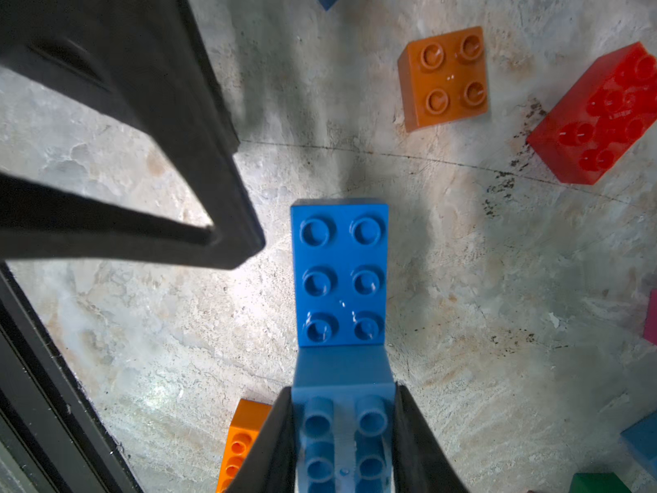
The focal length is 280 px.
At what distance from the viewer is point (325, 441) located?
3.22 inches

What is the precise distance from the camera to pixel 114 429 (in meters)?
0.179

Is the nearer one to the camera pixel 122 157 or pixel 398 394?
pixel 398 394

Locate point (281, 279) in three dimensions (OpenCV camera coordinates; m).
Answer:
(-0.025, 0.017, 0.155)

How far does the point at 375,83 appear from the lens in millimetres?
130

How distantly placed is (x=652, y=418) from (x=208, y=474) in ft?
1.000

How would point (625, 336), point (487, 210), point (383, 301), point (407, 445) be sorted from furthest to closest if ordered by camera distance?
point (625, 336)
point (487, 210)
point (383, 301)
point (407, 445)

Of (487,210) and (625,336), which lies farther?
(625,336)

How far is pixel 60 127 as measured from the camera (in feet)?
0.441

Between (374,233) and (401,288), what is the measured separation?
0.259 ft

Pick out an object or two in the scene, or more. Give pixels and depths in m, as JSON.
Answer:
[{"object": "small orange brick", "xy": [242, 440], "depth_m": 0.158}, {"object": "dark blue brick", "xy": [341, 272], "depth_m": 0.091}]

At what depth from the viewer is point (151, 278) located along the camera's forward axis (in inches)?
6.06

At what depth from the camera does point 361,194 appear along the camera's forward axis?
144 mm

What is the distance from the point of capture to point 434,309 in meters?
0.162

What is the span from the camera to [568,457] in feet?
0.638

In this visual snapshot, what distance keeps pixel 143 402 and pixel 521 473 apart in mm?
263

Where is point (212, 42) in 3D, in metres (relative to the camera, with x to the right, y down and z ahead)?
(-0.052, -0.086, 0.126)

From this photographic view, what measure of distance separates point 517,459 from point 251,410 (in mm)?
189
